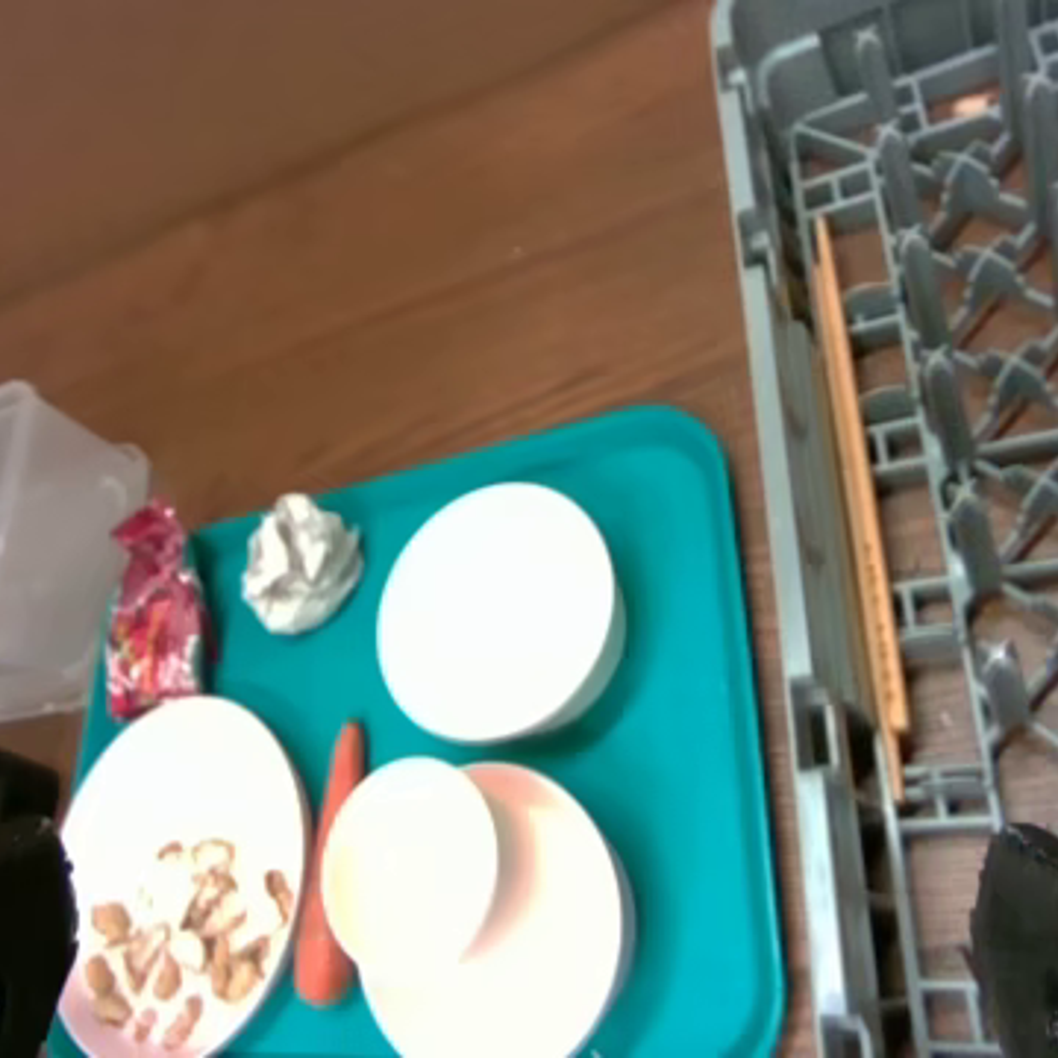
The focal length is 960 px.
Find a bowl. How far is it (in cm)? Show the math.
Pixel: (407, 862)
Endpoints: (409, 759), (409, 977)
Span in the image = 977 − 759 = 218 px
True span ≈ 7.6 cm
Depth = focal length × true span ÷ span in the image = 960 × 7.6 ÷ 218 = 33.5 cm
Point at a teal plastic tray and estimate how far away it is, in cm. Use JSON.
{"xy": [656, 759], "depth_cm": 41.3}
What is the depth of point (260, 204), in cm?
73.7
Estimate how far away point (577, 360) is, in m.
0.524
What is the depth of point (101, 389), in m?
0.747
